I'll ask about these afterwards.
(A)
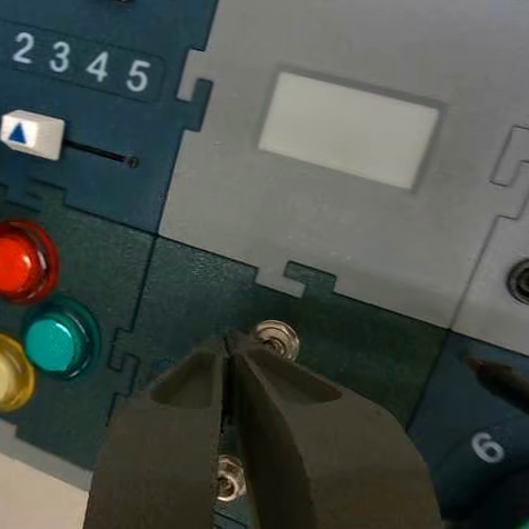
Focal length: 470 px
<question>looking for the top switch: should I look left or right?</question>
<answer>left</answer>
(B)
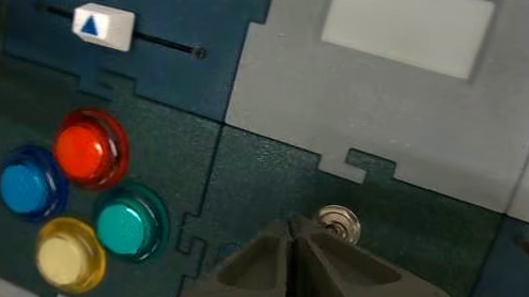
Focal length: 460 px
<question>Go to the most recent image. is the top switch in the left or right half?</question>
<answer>left</answer>
